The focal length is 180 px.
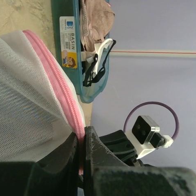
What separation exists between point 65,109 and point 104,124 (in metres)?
0.713

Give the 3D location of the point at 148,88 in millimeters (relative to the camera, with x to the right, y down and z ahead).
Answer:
(215, -39, 747)

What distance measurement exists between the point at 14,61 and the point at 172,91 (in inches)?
27.24

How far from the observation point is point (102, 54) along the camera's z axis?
0.527m

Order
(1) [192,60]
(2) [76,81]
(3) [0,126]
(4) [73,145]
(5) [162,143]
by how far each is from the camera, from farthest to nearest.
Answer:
(1) [192,60] > (2) [76,81] > (5) [162,143] > (3) [0,126] > (4) [73,145]

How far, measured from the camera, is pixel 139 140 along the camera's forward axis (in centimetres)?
32.2

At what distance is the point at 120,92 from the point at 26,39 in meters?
0.674

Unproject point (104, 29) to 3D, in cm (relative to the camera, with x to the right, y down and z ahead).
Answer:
(2.1, -21.2, 54.9)

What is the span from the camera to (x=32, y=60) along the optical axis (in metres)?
0.127

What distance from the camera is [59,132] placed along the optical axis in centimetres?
14.3

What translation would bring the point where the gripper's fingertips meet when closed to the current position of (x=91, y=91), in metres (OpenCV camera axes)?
(-0.012, -0.048, 0.424)

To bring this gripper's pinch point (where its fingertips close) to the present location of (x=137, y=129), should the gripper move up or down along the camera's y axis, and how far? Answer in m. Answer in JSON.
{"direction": "down", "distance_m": 0.033}

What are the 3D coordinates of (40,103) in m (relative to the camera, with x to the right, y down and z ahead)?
(-0.045, 0.004, 0.134)

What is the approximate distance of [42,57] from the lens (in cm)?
12.5

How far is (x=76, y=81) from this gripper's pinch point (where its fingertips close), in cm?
33.8

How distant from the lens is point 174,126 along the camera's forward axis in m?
0.714

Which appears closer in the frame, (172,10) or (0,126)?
(0,126)

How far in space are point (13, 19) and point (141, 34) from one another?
0.554 metres

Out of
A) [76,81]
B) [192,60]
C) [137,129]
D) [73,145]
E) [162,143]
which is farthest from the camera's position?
[192,60]

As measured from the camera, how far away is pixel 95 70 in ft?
1.672

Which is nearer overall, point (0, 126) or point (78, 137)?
point (78, 137)

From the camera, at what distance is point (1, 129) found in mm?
138

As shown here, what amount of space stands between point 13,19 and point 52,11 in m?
0.136

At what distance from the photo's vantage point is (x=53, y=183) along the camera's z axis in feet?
0.148

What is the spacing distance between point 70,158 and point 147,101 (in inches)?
27.76

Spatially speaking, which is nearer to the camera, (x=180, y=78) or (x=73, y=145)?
(x=73, y=145)

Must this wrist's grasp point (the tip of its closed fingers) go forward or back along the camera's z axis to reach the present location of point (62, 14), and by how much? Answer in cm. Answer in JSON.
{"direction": "forward", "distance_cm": 27.8}
